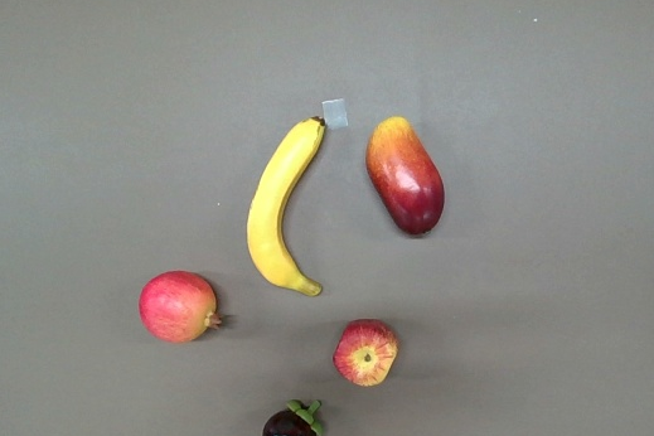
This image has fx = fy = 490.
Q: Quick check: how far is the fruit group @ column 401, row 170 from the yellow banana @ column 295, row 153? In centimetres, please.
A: Around 11.2 centimeters.
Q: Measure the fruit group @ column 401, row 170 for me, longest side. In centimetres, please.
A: Around 11.7 centimeters.
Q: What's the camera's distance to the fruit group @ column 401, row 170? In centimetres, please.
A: Around 47.8 centimeters.
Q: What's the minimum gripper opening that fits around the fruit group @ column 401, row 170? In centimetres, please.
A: Around 6.1 centimeters.
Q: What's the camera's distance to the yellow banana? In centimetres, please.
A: Around 50.2 centimeters.
